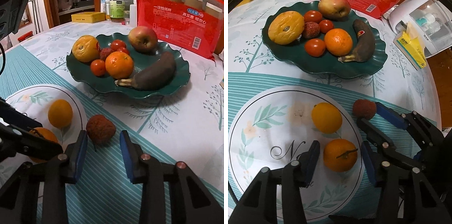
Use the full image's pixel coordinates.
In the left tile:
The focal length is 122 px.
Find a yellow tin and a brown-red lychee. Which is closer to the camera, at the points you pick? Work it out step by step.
Yellow tin: pixel (88, 17), depth ≈ 50.9 cm
Brown-red lychee: pixel (101, 129), depth ≈ 11.6 cm
Comparison: 11.6 < 50.9
Answer: brown-red lychee
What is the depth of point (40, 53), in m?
0.32
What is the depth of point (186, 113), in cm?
15.0
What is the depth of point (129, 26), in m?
0.46
